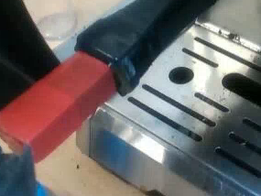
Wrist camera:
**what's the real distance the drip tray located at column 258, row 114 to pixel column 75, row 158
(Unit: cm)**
14.9

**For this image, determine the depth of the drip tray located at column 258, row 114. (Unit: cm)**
37.6

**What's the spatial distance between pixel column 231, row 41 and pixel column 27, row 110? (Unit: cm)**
24.4

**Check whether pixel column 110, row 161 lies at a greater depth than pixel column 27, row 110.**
yes

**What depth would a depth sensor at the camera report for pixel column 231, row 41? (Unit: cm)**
43.5

